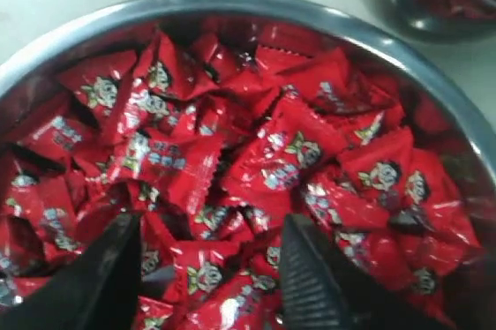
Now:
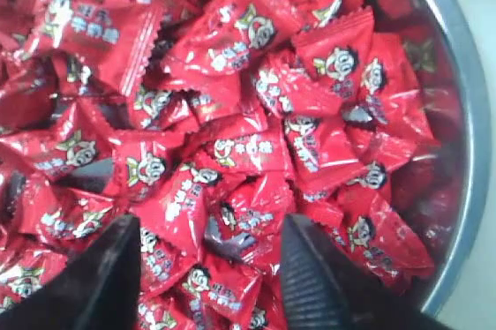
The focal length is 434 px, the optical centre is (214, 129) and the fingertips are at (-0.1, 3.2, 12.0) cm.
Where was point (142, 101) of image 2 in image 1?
[203, 215]
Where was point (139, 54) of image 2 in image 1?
[202, 177]
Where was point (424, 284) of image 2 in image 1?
out of view
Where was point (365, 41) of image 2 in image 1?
[406, 156]
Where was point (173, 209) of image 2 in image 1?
[230, 315]
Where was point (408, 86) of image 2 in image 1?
[450, 197]
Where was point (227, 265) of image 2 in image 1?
out of view
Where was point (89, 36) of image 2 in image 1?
[162, 166]
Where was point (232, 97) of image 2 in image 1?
[284, 210]
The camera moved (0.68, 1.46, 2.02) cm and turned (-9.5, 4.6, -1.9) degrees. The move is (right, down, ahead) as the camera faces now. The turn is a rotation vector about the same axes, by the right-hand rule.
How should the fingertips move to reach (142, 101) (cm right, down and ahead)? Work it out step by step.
Match in image 1: (203, 215)
Lens distortion: small
Corrected for the turn = (203, 215) rotated by (9.5, -4.6, 1.9) degrees = (167, 141)
Disparity in y = 141 - 101 = 40 px
Pixels from centre = 141 - 129 = 12 px
Depth = (focal length * move down - pixels from centre * move ahead) / disparity = (434 * 1.46 - 12 * 2.02) / 40 = (633.64 - 24.24) / 40 = 609.4 / 40 = 15.2 cm
Right of the camera = (x - centre x) * depth / focal length = (142 - 214) * 15.2 / 434 = -2.5 cm
Down from the camera = (y - centre y) * depth / focal length = (101 - 129) * 15.2 / 434 = -1.0 cm
Offset = (right, down, depth) - fingertips = (-2.5, -1.0, 15.2) - (-0.1, 3.2, 12.0) = (-2.4, -4.2, 3.2) cm
Between the fingers? no
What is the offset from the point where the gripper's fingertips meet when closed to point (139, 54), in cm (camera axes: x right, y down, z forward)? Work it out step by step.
Match in image 1: (202, 177)
Lens distortion: small
Corrected for the turn = (202, 177) rotated by (9.5, -4.6, 1.9) degrees = (167, 104)
Disparity in y = 104 - 54 = 50 px
Pixels from centre = 104 - 129 = -25 px
Depth = (focal length * move down - pixels from centre * move ahead) / disparity = (434 * 1.46 - (-25) * 2.02) / 50 = (633.64 - (-50.5)) / 50 = 684.14 / 50 = 13.7 cm
Right of the camera = (x - centre x) * depth / focal length = (139 - 214) * 13.7 / 434 = -2.4 cm
Down from the camera = (y - centre y) * depth / focal length = (54 - 129) * 13.7 / 434 = -2.4 cm
Offset = (right, down, depth) - fingertips = (-2.4, -2.4, 13.7) - (-0.1, 3.2, 12.0) = (-2.3, -5.6, 1.7) cm
Between the fingers? no
